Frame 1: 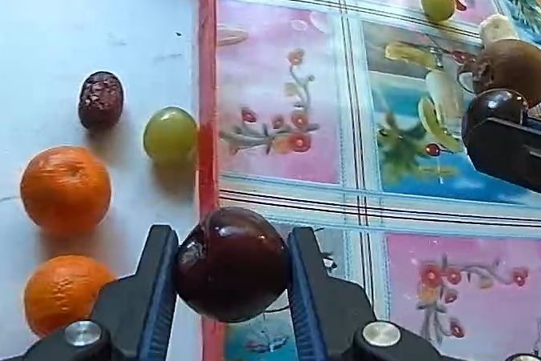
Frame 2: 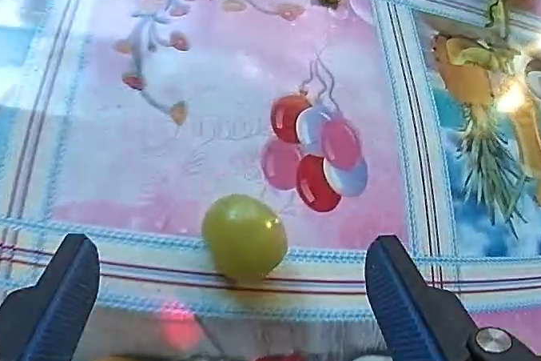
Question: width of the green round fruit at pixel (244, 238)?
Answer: For the green round fruit at pixel (244, 238), the width is 26 millimeters.

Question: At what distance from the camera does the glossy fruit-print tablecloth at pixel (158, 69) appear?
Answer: In this image, the depth of the glossy fruit-print tablecloth at pixel (158, 69) is roughly 180 millimeters.

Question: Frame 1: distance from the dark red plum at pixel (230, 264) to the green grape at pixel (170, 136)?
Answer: The distance of the dark red plum at pixel (230, 264) from the green grape at pixel (170, 136) is about 114 millimeters.

